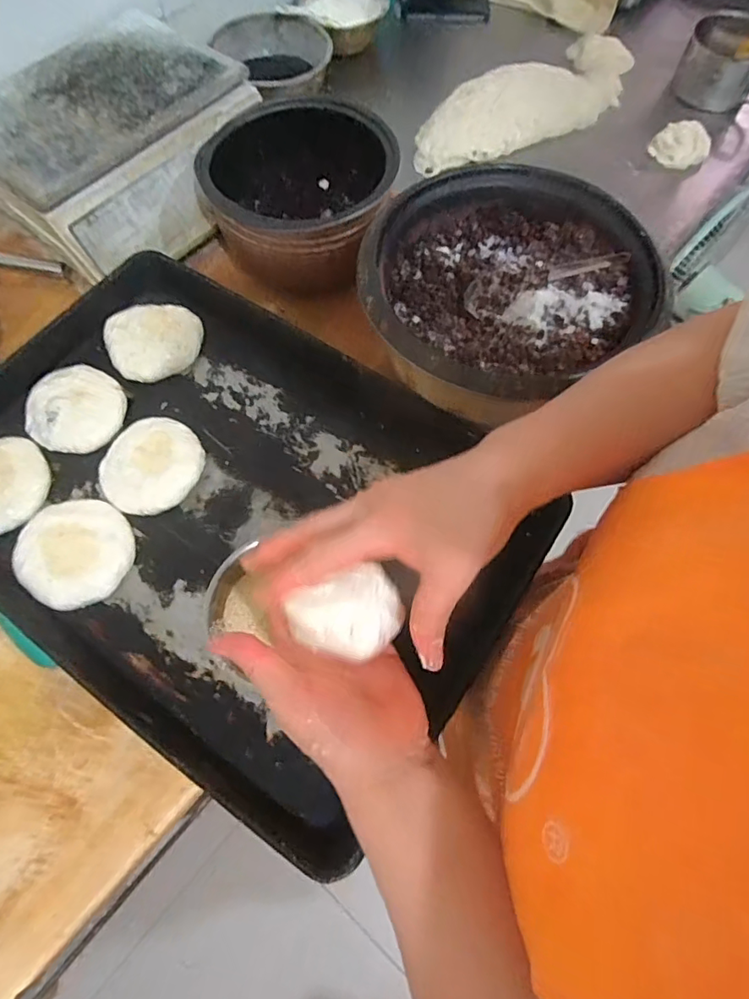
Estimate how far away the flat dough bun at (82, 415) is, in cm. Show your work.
Endpoints: (24, 409), (127, 409)
True size ≈ 12.2 cm
Size in the image = 127 - 24 = 103 px
Focal length ≈ 530 px
Distance = focal length · true size / size in the image = 530 · 12.2 / 103 = 62.8 cm
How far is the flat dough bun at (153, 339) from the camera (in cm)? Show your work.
Endpoints: (103, 340), (203, 340)
True size ≈ 12.6 cm
Size in the image = 203 - 103 = 100 px
Distance = focal length · true size / size in the image = 530 · 12.6 / 100 = 66.8 cm
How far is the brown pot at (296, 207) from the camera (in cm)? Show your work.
Endpoints: (194, 169), (399, 169)
True size ≈ 27.0 cm
Size in the image = 399 - 194 = 205 px
Distance = focal length · true size / size in the image = 530 · 27.0 / 205 = 69.8 cm
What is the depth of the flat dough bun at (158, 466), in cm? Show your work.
Endpoints: (99, 466), (204, 466)
True size ≈ 12.0 cm
Size in the image = 204 - 99 = 105 px
Distance = focal length · true size / size in the image = 530 · 12.0 / 105 = 60.6 cm
